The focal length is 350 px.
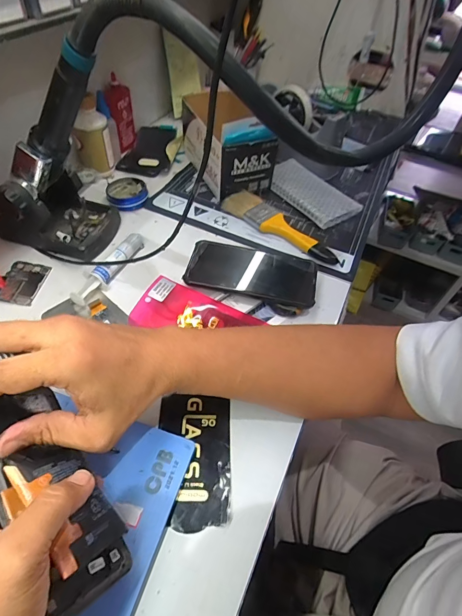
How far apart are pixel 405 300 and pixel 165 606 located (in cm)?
144.7

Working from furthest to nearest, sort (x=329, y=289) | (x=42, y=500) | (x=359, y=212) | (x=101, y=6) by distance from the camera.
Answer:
(x=359, y=212)
(x=329, y=289)
(x=101, y=6)
(x=42, y=500)

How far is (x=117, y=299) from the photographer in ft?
1.45

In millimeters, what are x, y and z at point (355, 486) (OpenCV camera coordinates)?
(169, 244, 480)

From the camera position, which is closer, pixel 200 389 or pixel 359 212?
pixel 200 389

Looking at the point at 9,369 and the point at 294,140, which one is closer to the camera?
the point at 9,369

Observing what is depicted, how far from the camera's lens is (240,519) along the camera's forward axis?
11.66 inches

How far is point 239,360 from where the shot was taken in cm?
30.5

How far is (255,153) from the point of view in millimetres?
541

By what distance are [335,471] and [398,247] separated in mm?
1065

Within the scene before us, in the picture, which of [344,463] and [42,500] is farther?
[344,463]

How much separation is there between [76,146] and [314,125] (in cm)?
43.9

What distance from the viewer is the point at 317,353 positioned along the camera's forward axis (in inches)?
12.96

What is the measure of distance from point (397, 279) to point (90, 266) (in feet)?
4.28

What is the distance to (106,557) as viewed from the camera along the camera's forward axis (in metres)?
0.24

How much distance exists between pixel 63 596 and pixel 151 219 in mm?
460

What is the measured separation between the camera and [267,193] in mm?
605

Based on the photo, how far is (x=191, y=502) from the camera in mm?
303

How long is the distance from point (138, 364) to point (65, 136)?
291mm

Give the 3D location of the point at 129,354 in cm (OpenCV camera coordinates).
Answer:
(-7.5, 3.5, 26.1)

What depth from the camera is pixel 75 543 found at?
0.700 ft

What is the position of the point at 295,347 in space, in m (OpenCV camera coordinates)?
(0.061, 0.036, 0.330)

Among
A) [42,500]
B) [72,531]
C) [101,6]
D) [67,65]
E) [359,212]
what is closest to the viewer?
[42,500]
